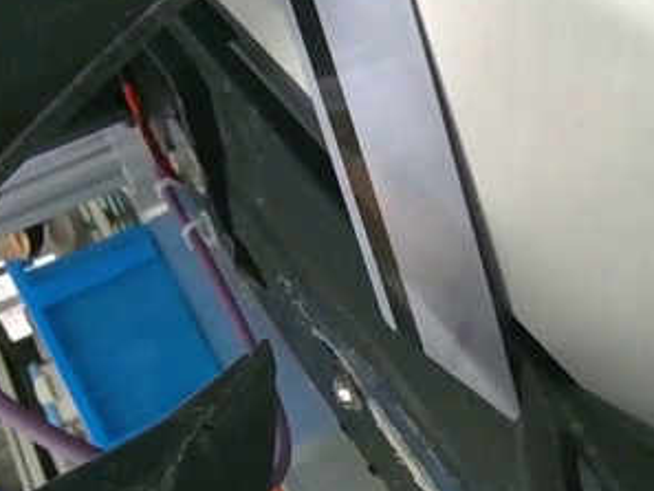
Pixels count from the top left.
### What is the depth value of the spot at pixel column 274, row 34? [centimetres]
Around 17.9 cm.

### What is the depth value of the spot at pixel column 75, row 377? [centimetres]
Around 70.6 cm.

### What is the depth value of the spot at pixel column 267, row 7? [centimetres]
Around 17.4 cm.

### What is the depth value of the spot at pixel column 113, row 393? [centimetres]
Around 70.6 cm.

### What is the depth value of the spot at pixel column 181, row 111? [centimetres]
Around 28.3 cm.

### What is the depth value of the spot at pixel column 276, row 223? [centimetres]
Around 26.4 cm.

